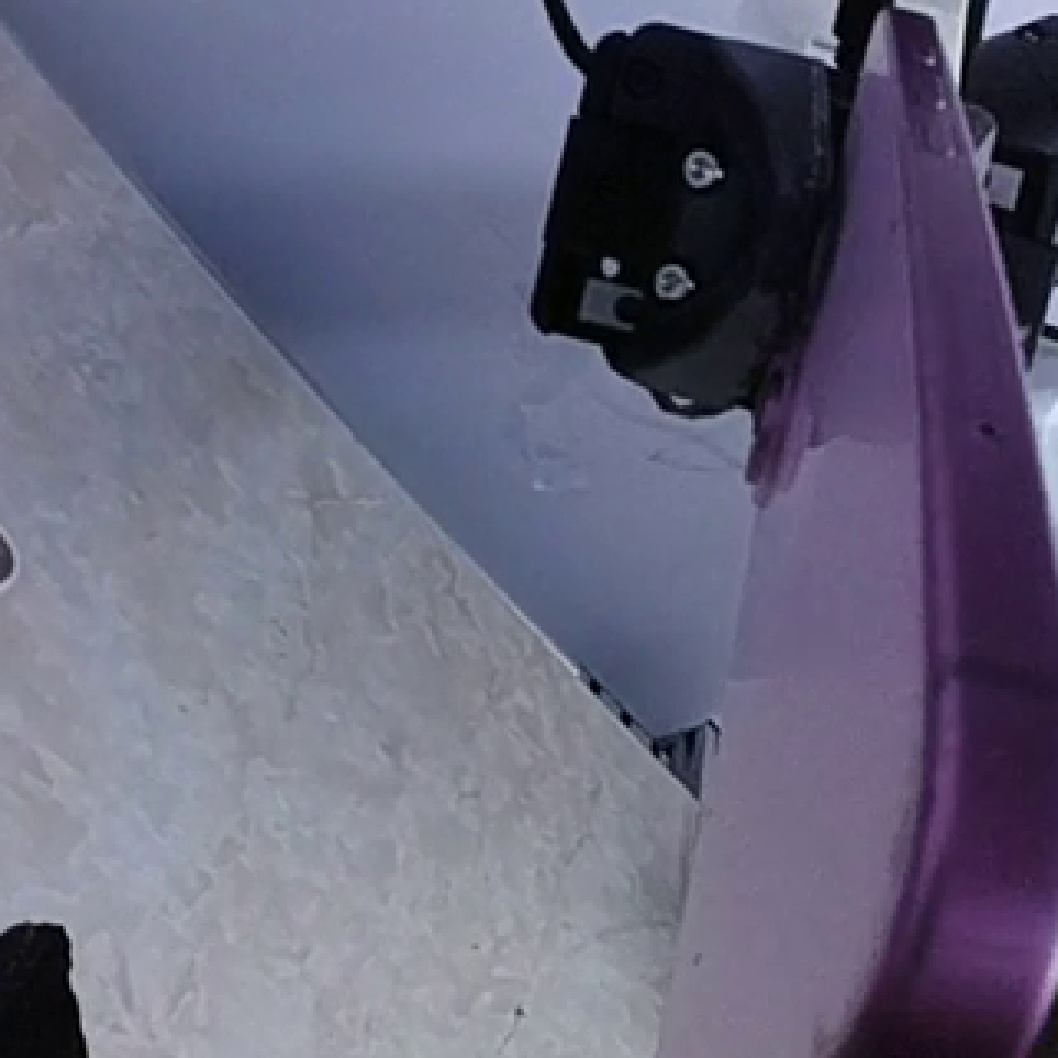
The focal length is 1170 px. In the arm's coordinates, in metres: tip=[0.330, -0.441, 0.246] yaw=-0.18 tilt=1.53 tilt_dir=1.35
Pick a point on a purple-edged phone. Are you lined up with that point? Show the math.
Purple-edged phone: pixel (898, 848)
Spot straight below the gripper: below the image
Offset right in the image: about -0.030 m
Offset up in the image: about -0.028 m, after correcting for the viewing angle (in raw pixels, the point is above the landing spot)
Image right, in the arm's axes = (cos(yaw), sin(yaw)) = (cos(-0.18), sin(-0.18)) = (0.984, -0.179)
Image up, in the arm's axes = (-sin(yaw), cos(yaw)) = (0.179, 0.984)
Move = offset right * image right + offset up * image up = -0.030 * (0.984, -0.179) + (-0.028) * (0.179, 0.984) = (-0.035, -0.022) m
Goal = tip + move = (0.330, -0.441) + (-0.035, -0.022) = (0.295, -0.463) m
Length of the move = sqrt((-0.035)^2 + (-0.022)^2) = 0.041 m
Lined up (within 0.02 m)? 0.041 >= 0.02, so no
